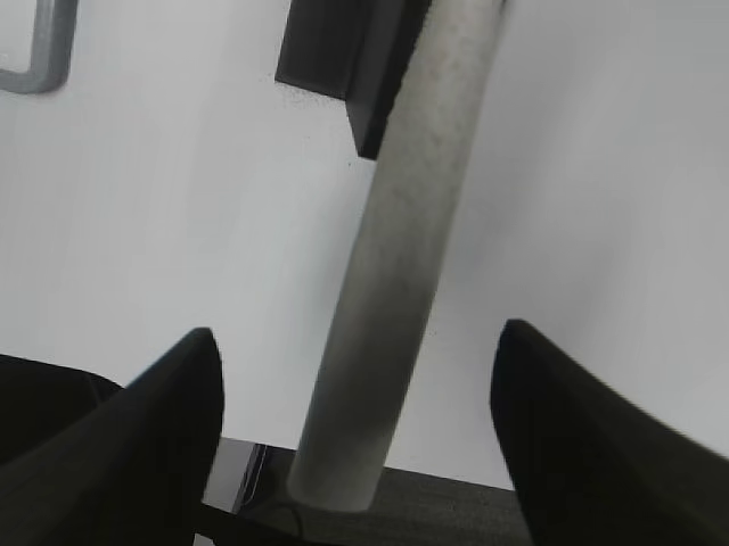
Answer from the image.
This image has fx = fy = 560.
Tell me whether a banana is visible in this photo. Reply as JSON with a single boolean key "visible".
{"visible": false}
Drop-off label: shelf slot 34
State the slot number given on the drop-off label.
The drop-off label gives slot 34.
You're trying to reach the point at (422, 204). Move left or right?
Going by the photo, right.
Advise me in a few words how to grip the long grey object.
Close gently across its narrow width.
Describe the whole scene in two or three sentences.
A long, greyish bar-shaped object extends over a pale, flat surface, with a dark boxy object beside its upper part. Two dark, blurry gripper fingers come in from the lower left and lower right. The area beyond the near edge of the surface is dark, and part of a grey-rimmed item shows in the top left corner.
